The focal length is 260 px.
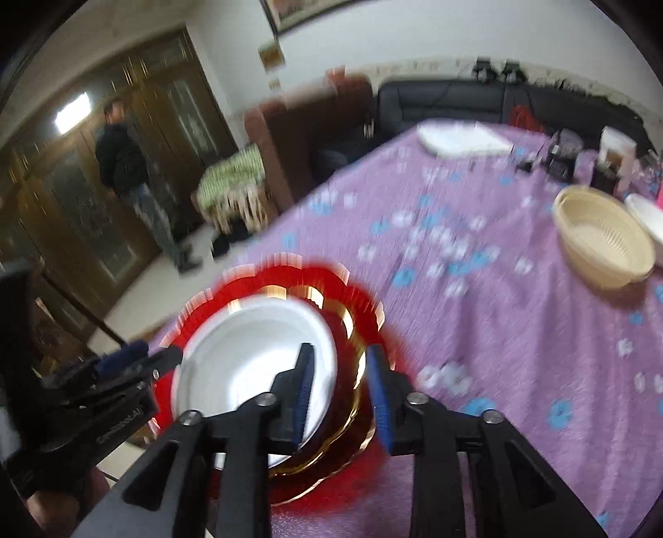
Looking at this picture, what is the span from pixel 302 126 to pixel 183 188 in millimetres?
2101

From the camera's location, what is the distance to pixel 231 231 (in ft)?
6.54

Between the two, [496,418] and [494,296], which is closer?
[496,418]

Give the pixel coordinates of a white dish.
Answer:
(646,219)

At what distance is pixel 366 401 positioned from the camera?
0.449 feet

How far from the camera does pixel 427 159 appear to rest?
41.3 centimetres

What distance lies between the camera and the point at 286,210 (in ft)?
4.88

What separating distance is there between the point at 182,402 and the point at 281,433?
5.61 inches

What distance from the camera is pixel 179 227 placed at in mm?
2529

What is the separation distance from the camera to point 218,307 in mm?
225

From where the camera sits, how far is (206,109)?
7.437 ft

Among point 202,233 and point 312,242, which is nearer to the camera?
point 312,242

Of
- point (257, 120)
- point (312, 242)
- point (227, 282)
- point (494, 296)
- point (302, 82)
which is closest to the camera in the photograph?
point (494, 296)

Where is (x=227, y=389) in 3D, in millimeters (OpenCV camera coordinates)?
(-92, 87, 185)

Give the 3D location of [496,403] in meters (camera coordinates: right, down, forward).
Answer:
(0.110, 0.082, 0.138)

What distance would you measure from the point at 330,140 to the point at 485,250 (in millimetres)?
1430

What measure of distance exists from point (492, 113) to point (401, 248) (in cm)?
134.1

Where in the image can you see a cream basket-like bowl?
(605, 244)

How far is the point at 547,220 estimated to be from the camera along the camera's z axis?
234 millimetres
